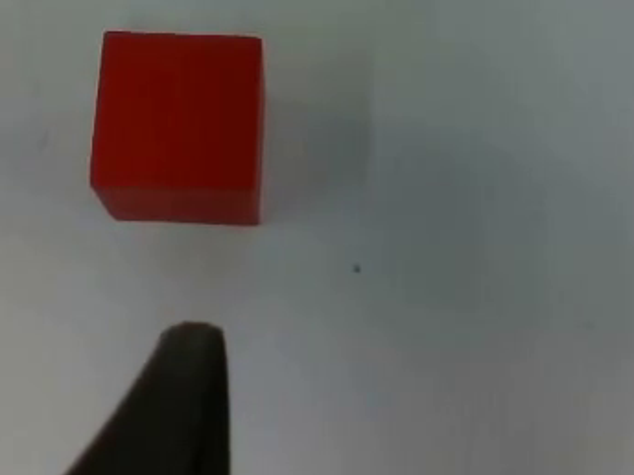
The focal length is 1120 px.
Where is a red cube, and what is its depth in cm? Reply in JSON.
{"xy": [177, 129], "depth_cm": 32.3}
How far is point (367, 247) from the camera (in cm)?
36.4
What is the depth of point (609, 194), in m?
0.370
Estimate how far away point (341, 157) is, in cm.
37.4
